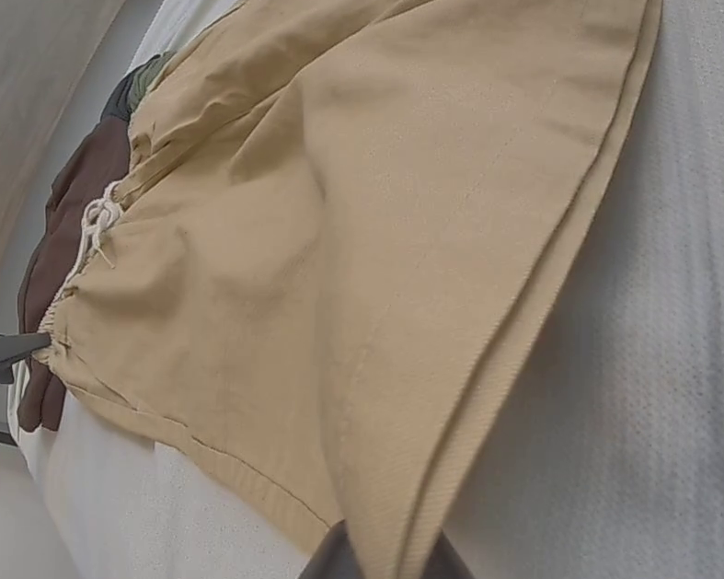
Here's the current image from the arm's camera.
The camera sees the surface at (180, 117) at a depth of 31.0 cm.
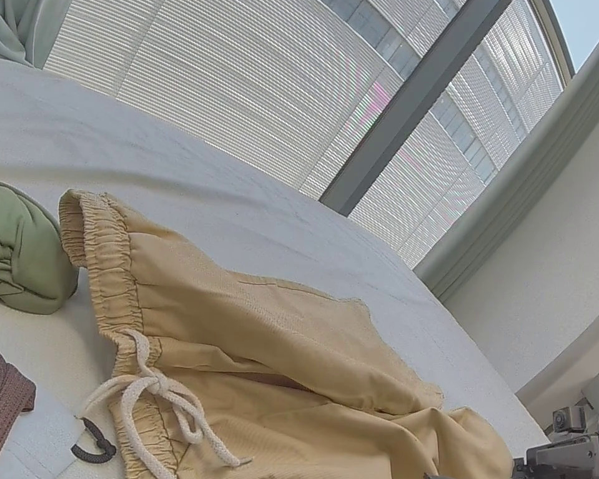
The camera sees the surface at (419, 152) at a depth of 157.9 cm.
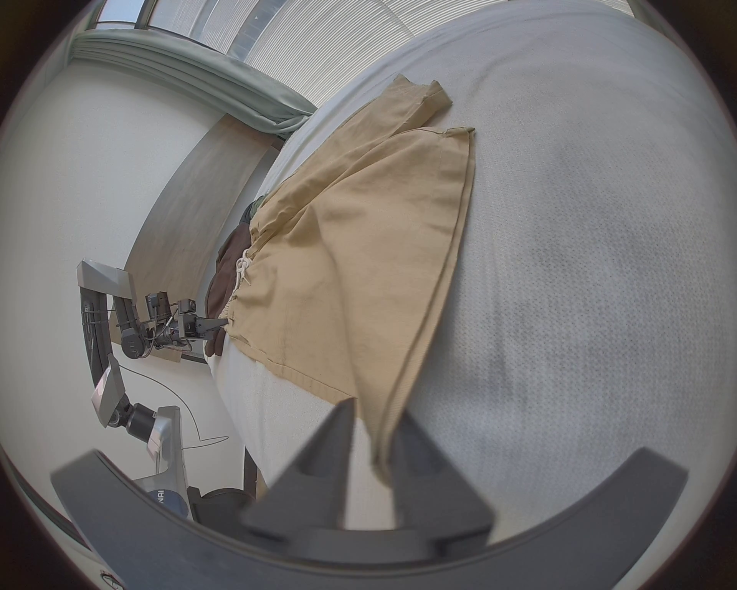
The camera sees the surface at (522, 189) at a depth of 8.2 cm.
